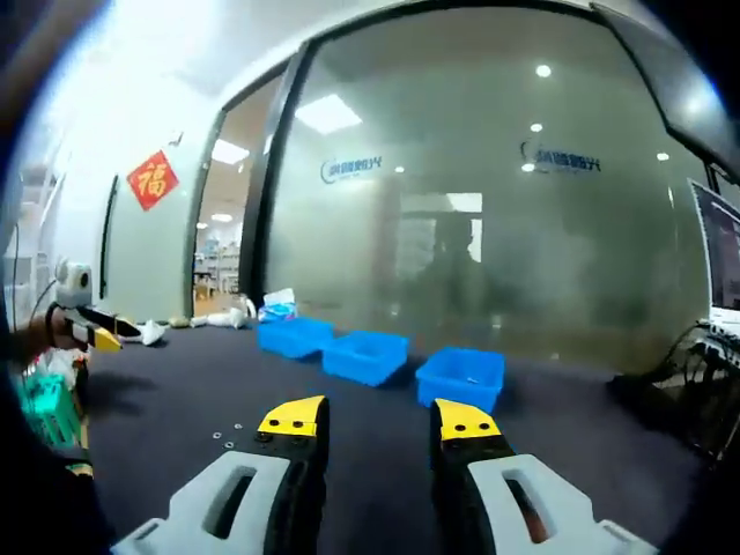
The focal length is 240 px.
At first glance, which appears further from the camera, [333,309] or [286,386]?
[333,309]

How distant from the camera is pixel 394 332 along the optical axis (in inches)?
26.81

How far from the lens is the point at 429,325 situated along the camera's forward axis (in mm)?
634

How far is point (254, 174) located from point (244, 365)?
2.917ft

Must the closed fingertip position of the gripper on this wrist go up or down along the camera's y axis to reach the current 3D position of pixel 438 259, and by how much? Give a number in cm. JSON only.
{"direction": "up", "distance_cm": 12.3}

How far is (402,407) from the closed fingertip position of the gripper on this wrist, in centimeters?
22.4

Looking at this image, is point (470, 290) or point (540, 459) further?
point (470, 290)

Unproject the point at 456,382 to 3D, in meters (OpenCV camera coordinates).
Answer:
(0.099, 0.128, 0.298)

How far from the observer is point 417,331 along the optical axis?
65.0 cm

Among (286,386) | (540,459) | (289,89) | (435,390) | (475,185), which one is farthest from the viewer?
(289,89)

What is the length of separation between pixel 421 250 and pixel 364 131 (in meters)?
0.468

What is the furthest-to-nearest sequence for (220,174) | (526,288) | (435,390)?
(220,174) → (526,288) → (435,390)

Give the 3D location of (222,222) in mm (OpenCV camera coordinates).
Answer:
(-1154, -461, 1468)

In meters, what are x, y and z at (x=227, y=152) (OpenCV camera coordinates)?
(-1.115, -0.969, 1.316)

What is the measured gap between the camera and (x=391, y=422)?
27.6 cm

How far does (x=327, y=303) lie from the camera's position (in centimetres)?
79.0

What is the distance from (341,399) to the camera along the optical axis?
32.9 centimetres

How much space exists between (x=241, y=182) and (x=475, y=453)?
5.674ft

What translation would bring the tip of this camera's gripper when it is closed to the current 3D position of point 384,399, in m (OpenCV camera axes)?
(-0.007, 0.115, 0.212)

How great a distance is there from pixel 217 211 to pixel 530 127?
74.11 inches

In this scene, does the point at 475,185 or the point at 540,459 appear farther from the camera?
the point at 475,185

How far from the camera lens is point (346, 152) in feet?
2.454

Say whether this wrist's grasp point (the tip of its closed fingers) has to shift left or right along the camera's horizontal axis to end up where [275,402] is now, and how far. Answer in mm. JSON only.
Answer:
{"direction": "left", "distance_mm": 158}

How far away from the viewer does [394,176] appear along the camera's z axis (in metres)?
0.670

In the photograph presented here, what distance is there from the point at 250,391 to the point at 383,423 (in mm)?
202

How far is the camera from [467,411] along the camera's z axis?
0.089 metres

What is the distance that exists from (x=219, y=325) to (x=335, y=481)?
0.634 metres
